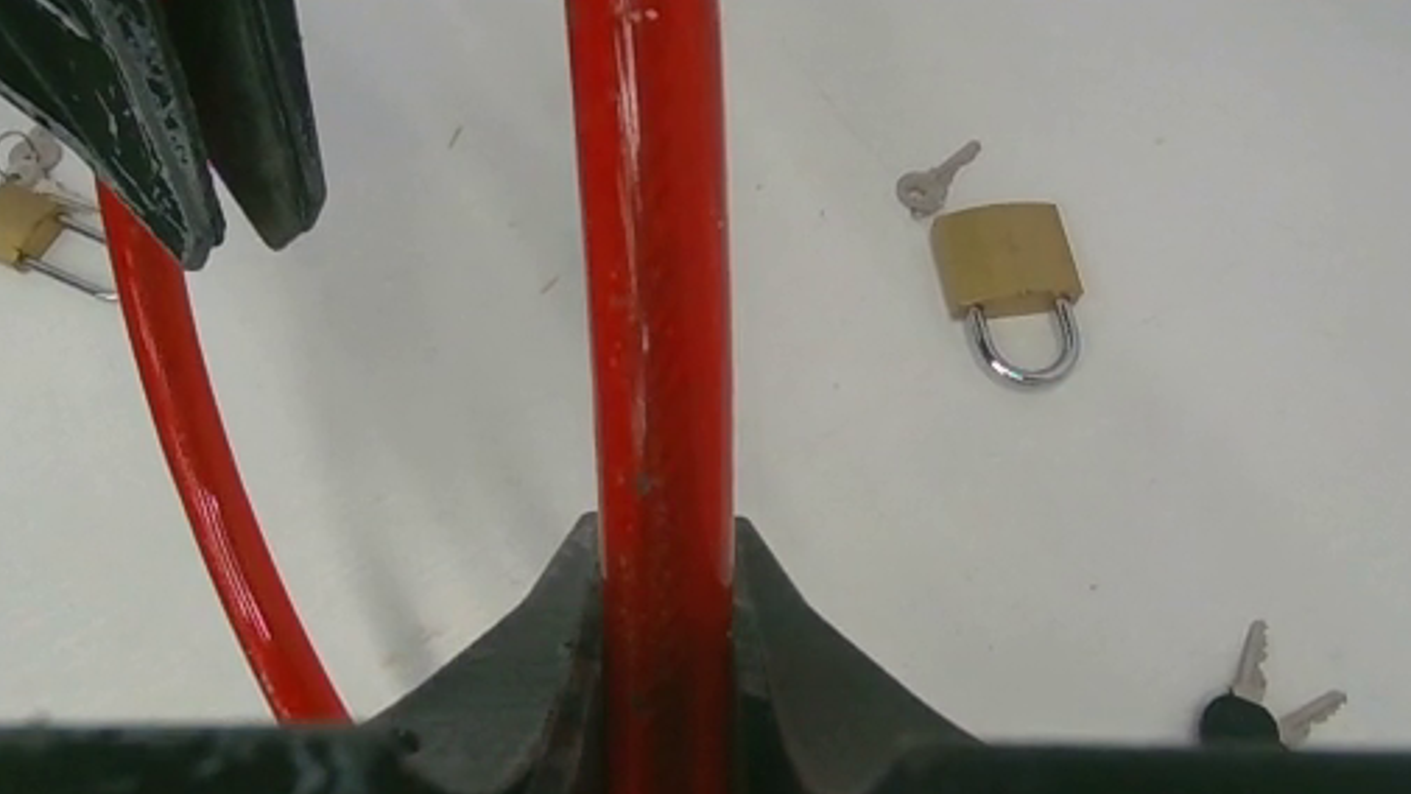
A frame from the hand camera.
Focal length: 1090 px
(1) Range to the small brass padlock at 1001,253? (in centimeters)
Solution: About 39.9 centimeters
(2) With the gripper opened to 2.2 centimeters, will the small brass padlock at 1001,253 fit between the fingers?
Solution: No
